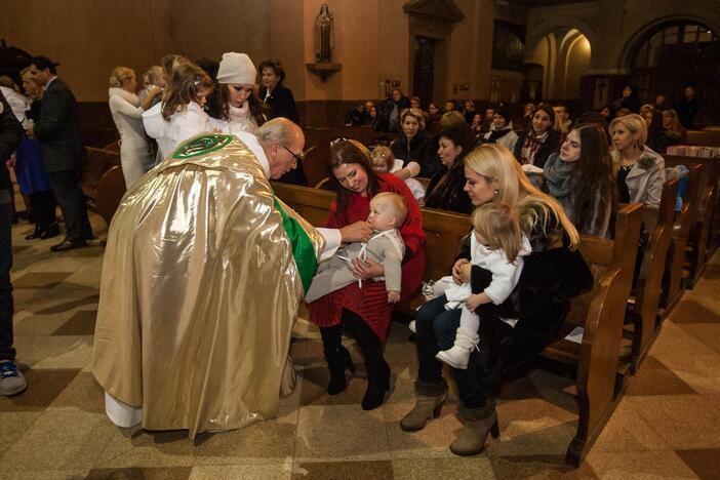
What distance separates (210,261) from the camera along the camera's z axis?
210 cm

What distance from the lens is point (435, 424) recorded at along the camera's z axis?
255 centimetres

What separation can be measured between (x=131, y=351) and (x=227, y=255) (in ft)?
1.86

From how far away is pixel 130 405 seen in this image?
89.0 inches

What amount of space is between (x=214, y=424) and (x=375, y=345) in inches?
32.2

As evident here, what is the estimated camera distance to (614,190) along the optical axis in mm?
2826

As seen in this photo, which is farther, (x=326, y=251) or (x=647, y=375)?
(x=647, y=375)

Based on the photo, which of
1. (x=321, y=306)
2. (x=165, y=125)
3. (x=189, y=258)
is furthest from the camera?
(x=165, y=125)

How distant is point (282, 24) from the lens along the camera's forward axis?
1077cm

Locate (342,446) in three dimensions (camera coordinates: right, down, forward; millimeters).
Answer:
(-80, 921, 2379)

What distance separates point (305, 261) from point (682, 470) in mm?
1780

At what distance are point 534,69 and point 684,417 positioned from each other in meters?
19.3

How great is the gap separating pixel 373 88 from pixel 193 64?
349 inches

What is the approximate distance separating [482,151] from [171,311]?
144cm

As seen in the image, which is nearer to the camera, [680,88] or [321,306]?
[321,306]

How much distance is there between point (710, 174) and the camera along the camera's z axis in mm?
4434

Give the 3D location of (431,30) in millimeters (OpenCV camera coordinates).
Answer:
(1750, -5148, 13109)

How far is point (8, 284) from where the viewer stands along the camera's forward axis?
2805mm

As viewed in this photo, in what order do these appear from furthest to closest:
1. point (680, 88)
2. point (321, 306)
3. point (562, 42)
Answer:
point (562, 42) > point (680, 88) > point (321, 306)

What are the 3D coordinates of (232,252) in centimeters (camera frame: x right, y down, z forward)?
(-51, 5, 213)

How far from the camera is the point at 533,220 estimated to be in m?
2.07

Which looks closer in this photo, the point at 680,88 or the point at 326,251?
the point at 326,251

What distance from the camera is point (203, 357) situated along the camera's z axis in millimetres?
2217
